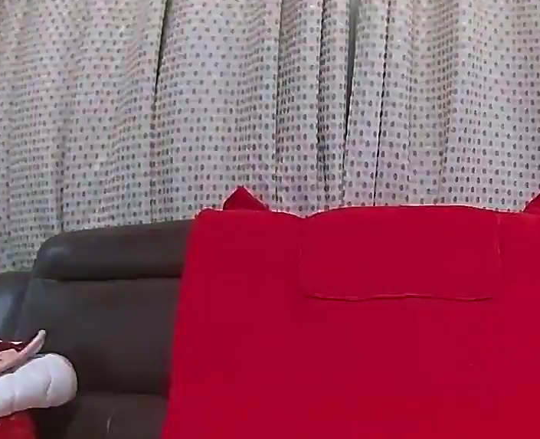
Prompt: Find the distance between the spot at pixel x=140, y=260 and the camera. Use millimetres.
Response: It's 994mm away.

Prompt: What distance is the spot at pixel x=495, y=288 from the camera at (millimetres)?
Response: It's 762mm away.

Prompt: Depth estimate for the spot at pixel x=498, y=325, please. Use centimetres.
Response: It's roughly 72.8cm from the lens.

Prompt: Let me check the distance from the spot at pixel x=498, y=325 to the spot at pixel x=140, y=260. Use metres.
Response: They're about 0.730m apart.

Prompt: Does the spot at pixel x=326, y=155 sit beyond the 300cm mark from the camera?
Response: No.

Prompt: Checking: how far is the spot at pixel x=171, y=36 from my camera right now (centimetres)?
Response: Its depth is about 127.7cm.

